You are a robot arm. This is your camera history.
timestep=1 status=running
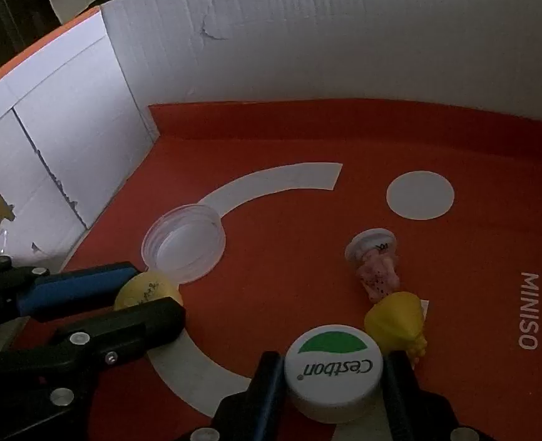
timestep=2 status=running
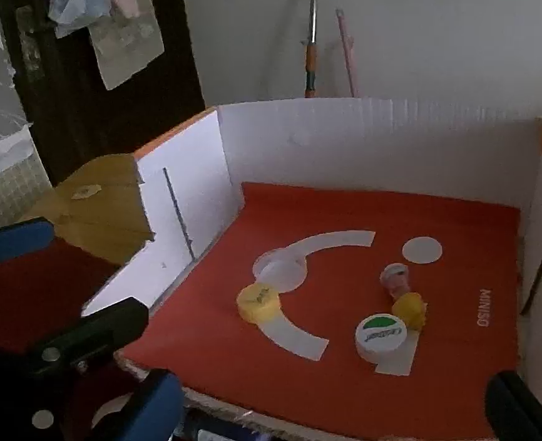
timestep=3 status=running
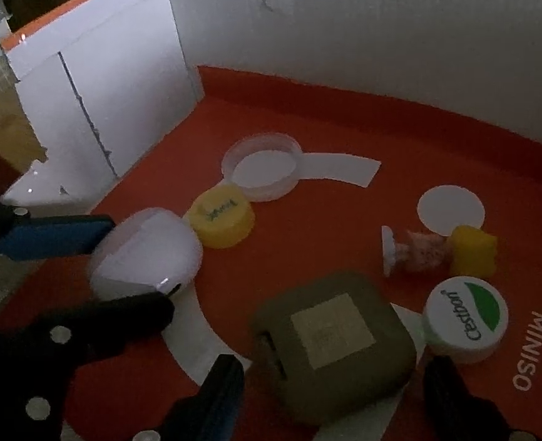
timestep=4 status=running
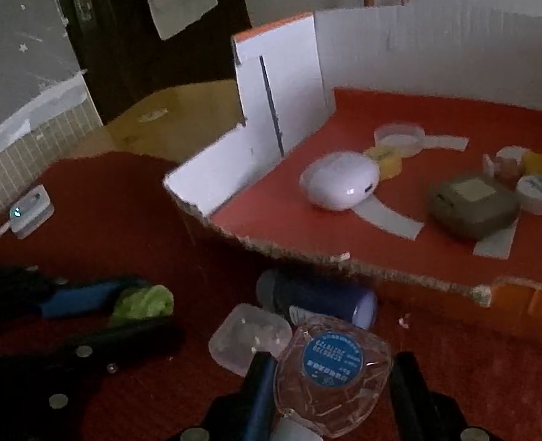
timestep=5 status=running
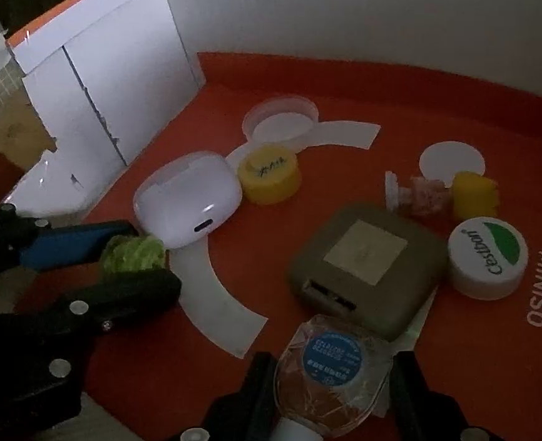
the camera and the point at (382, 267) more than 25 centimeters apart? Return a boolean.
False
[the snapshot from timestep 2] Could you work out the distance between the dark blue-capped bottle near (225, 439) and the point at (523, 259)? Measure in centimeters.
25
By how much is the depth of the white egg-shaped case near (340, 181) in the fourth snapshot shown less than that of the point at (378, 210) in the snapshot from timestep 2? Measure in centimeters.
8
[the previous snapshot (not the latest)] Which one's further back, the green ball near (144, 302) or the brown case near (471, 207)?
brown case
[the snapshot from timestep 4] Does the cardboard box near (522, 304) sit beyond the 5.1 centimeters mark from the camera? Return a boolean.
True
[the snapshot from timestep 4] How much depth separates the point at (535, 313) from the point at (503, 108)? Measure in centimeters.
16
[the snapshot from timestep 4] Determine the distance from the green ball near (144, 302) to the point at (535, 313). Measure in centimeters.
16
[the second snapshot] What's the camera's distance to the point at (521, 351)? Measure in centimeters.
19
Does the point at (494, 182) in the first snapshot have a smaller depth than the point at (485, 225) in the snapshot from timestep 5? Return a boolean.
False
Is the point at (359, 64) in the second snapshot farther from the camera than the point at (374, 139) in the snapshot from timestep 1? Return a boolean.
True
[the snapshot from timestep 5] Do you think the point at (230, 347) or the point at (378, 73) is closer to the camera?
point at (230, 347)
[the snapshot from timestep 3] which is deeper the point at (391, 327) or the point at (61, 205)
point at (61, 205)
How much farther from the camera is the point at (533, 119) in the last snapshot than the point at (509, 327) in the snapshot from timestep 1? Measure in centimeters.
4
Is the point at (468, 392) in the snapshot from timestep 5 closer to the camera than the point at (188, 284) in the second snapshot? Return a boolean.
True
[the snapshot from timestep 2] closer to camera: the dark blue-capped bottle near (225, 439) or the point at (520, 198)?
dark blue-capped bottle near (225, 439)
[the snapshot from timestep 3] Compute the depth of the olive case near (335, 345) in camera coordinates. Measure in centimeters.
12
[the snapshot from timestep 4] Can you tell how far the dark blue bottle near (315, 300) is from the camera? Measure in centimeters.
17
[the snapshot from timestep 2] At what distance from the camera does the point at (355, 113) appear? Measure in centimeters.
29
